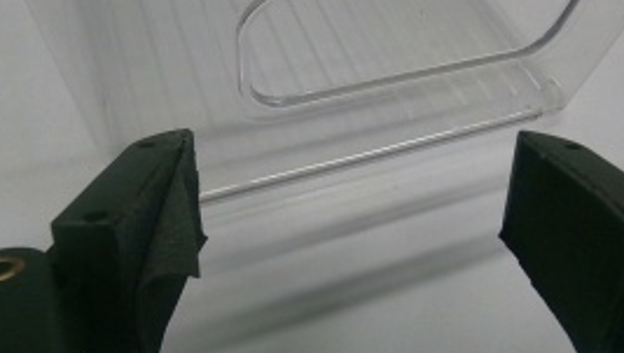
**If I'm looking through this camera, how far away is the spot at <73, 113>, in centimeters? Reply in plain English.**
The spot at <73, 113> appears at a camera distance of 16.4 centimeters.

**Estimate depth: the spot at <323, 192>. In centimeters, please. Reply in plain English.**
The spot at <323, 192> lies at roughly 15.6 centimeters from the camera.

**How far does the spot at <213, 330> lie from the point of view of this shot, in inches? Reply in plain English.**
Seen from the camera, the spot at <213, 330> lies at a depth of 5.2 inches.

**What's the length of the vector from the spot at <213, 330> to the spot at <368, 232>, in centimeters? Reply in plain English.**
The spot at <368, 232> lies at a distance from the spot at <213, 330> of about 5.2 centimeters.

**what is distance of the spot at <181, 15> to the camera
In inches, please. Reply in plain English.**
Relative to the camera, the spot at <181, 15> sits at a depth of 3.6 inches.

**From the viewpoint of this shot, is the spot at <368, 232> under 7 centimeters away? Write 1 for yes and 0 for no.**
0

